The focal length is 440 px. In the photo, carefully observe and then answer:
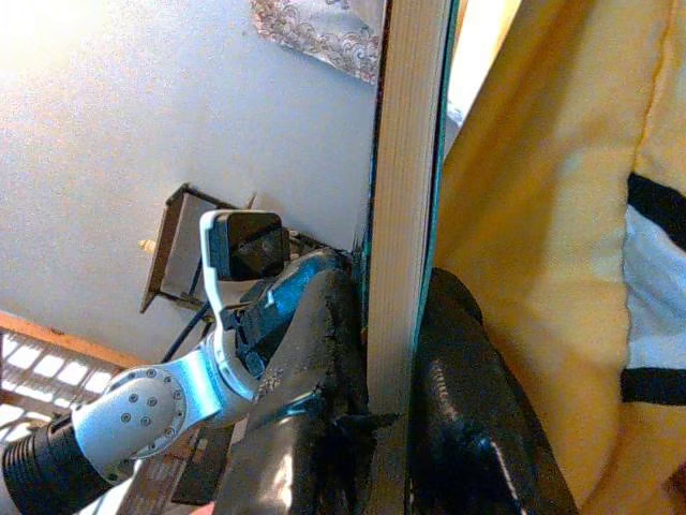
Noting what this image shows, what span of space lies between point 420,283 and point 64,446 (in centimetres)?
27.1

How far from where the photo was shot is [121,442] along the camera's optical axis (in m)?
0.250

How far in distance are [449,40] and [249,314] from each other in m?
0.197

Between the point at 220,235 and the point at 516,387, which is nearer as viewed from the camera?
the point at 516,387

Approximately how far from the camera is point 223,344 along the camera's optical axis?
0.248 metres

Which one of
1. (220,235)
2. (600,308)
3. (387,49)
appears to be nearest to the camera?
(387,49)

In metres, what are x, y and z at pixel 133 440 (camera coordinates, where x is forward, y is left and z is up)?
(0.251, 0.123, -0.110)

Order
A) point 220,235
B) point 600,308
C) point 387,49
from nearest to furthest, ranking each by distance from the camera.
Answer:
1. point 387,49
2. point 600,308
3. point 220,235

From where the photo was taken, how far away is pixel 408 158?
0.064 m

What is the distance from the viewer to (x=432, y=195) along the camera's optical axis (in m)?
0.065

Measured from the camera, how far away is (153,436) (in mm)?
254

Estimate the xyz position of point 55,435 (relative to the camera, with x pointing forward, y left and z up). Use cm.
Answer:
(25.1, 16.8, -10.6)

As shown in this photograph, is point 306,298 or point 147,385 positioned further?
point 147,385

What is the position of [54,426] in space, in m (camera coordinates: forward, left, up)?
(0.260, 0.175, -0.105)

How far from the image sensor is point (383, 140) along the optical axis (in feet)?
0.208

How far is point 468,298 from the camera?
0.085m

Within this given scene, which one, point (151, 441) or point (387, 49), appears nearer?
point (387, 49)

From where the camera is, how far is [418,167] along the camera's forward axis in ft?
0.210

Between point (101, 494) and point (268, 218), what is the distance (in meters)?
0.190

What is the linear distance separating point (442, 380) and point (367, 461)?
0.052 feet

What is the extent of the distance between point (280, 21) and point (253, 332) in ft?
3.501

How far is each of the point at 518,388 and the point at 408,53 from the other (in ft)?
0.171

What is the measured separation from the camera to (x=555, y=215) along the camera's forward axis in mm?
109
